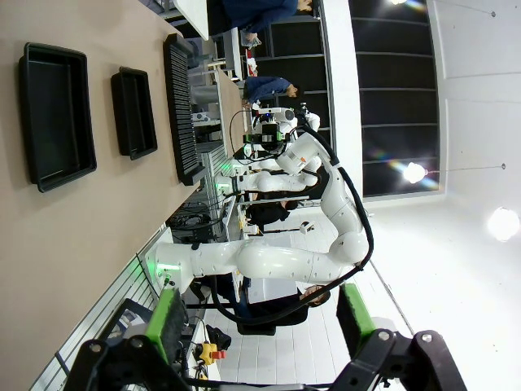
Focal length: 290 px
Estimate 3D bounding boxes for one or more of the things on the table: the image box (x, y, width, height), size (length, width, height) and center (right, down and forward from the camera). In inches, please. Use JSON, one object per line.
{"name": "black plastic tray", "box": [19, 43, 78, 149], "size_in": [7.4, 5.1, 1.1], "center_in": [-11.1, -4.4, 12.6]}

